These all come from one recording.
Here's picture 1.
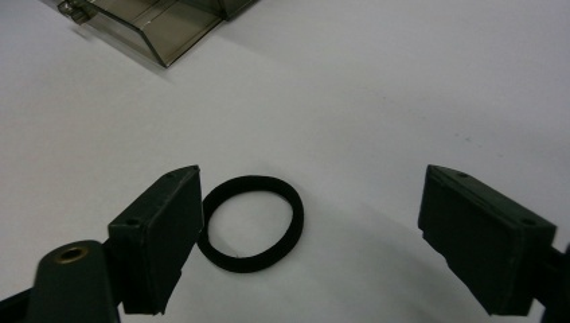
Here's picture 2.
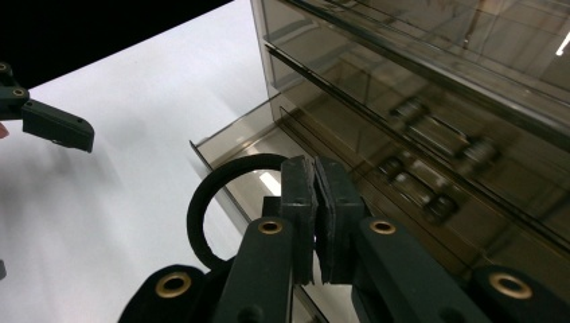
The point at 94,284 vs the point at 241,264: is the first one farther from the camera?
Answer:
Yep
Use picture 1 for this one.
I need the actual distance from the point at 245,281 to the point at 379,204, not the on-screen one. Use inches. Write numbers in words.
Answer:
Three inches
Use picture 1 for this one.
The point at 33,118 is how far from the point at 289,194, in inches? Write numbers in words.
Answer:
Eight inches
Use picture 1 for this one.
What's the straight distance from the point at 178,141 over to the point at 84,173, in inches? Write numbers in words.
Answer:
Two inches
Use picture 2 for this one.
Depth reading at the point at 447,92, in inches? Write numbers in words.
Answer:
Four inches
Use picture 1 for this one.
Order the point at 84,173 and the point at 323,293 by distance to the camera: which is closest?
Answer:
The point at 323,293
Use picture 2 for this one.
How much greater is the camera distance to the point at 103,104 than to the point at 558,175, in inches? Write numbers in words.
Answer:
Eight inches
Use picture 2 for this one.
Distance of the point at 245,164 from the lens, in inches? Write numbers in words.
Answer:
Four inches
